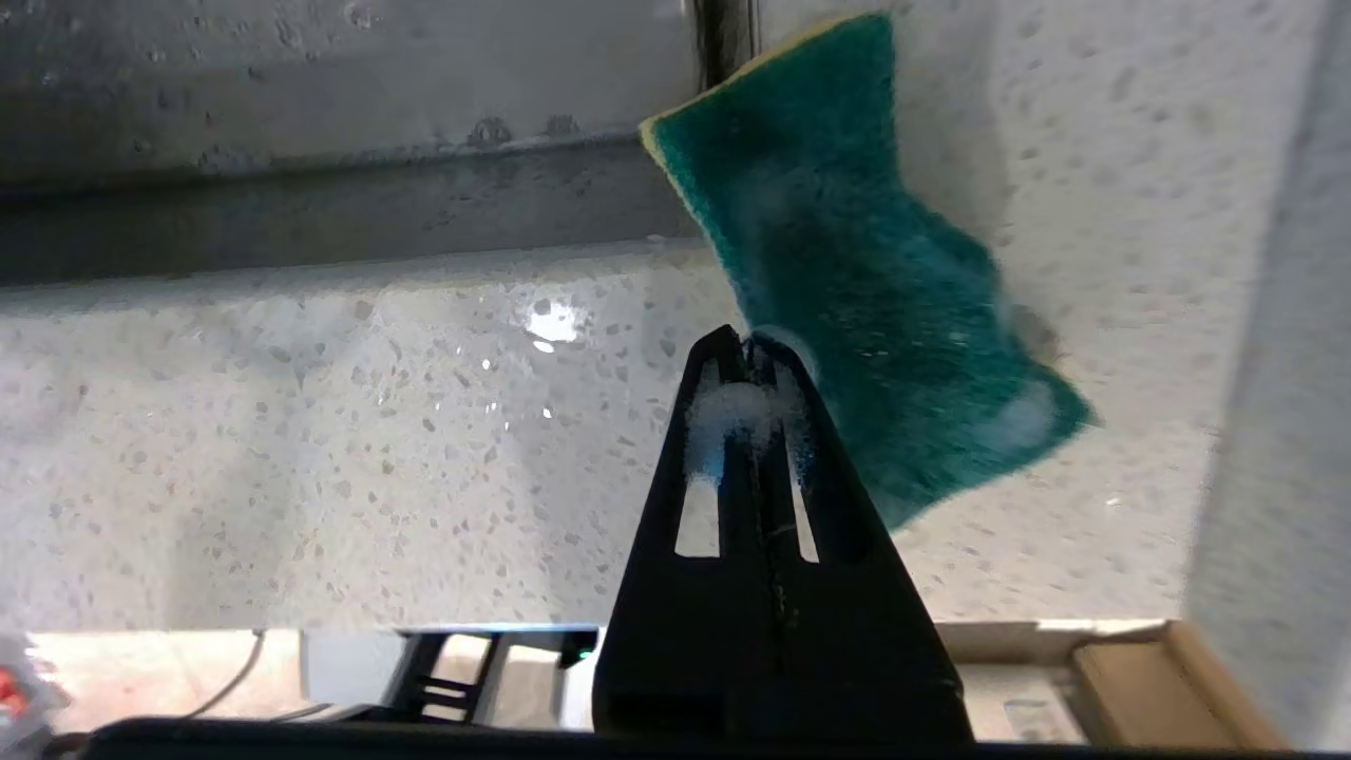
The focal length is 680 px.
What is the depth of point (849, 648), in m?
0.070
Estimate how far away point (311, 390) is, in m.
0.163
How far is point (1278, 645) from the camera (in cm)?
13.5
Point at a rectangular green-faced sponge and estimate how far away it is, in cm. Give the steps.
Location: (854, 263)
Edges: (757, 333), (958, 228)
Size in the image = √((958 − 757)² + (333 − 228)²) = 227 px
Physical size ≈ 4.4 cm
Depth = focal length × physical size ÷ size in the image = 680 × 4.4 ÷ 227 = 13.2 cm
